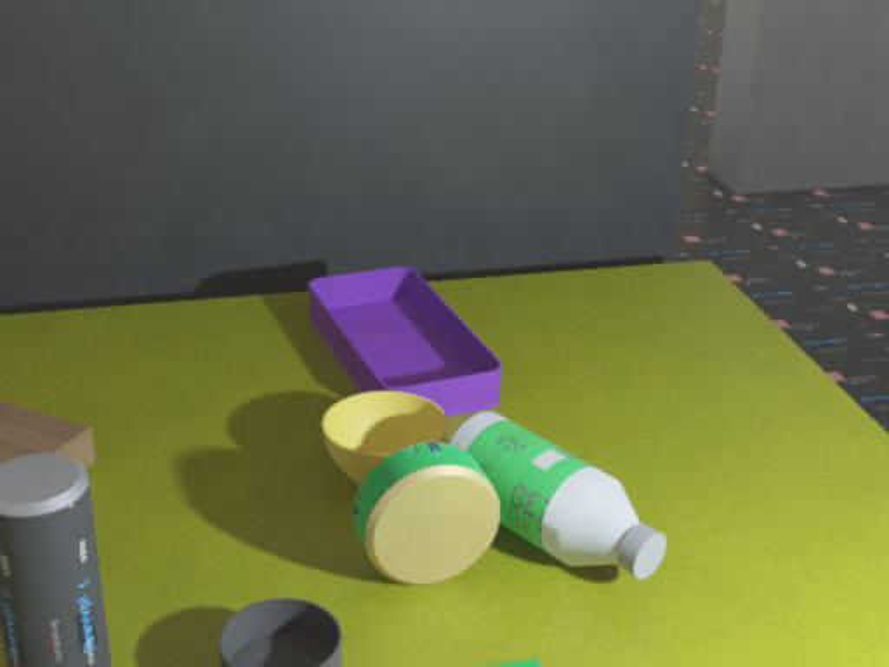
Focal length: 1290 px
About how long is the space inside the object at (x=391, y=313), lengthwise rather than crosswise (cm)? 20.0 centimeters
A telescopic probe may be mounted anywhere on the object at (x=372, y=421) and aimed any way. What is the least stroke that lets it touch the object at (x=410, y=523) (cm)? 5.1 centimeters
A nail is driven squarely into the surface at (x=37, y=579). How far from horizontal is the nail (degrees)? 0°
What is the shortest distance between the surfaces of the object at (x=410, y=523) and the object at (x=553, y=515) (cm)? 1.0 centimeters
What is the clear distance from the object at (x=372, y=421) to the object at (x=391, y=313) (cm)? 2.3 centimeters
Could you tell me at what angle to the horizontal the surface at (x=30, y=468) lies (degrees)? 0°
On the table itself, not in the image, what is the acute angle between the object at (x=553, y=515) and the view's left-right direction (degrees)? 47°
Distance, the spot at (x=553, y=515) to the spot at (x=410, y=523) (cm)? 8.9 centimeters
